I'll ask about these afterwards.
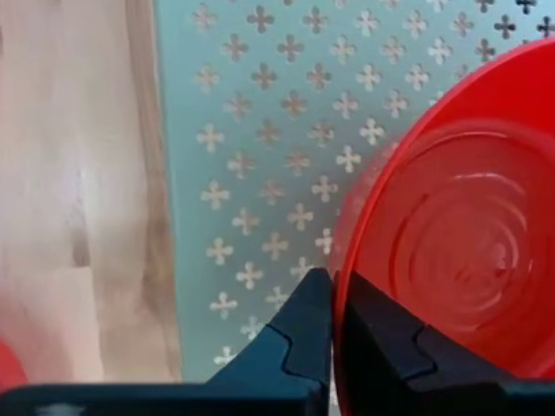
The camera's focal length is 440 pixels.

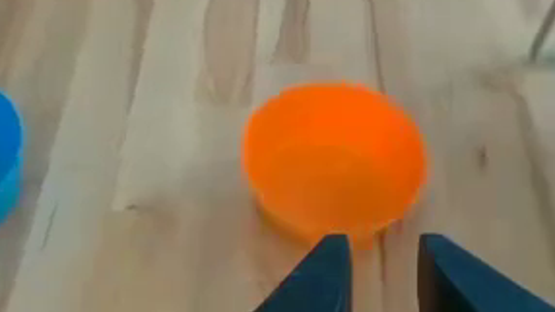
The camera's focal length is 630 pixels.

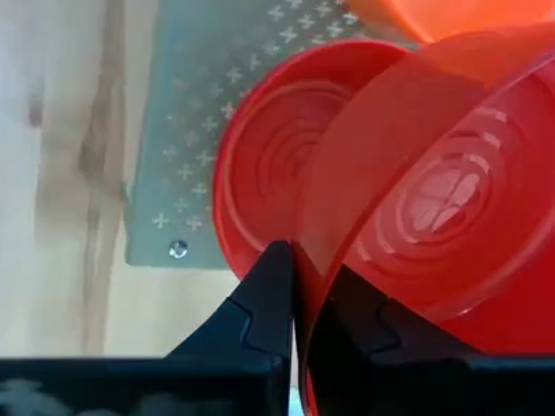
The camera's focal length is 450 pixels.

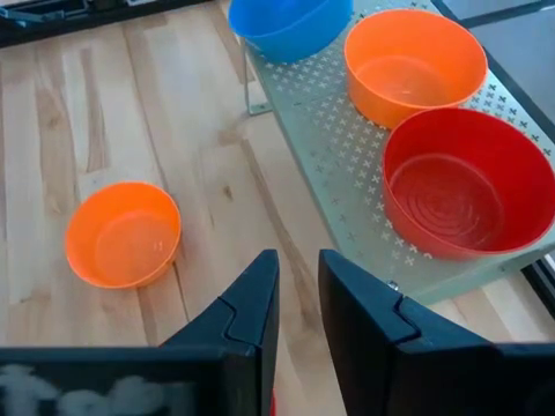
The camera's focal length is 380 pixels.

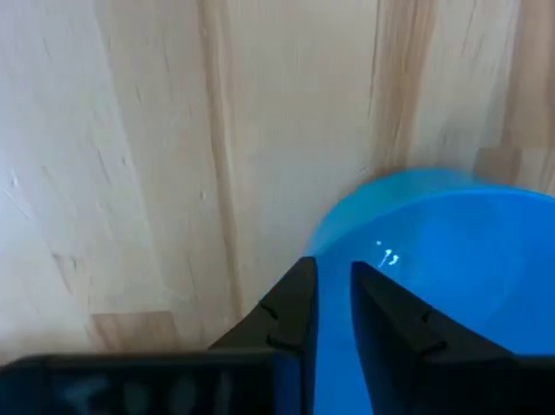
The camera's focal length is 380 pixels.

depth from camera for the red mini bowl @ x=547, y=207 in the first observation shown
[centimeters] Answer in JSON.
{"answer_cm": 14.7}
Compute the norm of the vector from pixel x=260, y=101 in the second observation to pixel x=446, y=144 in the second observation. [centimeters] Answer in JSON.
{"answer_cm": 14.5}
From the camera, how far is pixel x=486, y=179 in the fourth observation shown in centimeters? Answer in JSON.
{"answer_cm": 30.7}
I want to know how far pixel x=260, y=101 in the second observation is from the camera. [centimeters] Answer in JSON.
{"answer_cm": 48.5}
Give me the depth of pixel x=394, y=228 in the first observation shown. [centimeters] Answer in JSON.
{"answer_cm": 14.5}
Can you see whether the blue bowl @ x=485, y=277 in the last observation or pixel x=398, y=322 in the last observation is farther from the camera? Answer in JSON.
{"answer": "blue bowl @ x=485, y=277 in the last observation"}
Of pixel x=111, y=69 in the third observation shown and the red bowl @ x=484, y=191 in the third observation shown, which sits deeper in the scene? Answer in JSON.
{"answer": "pixel x=111, y=69 in the third observation shown"}
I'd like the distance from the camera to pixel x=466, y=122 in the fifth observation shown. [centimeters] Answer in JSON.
{"answer_cm": 14.0}
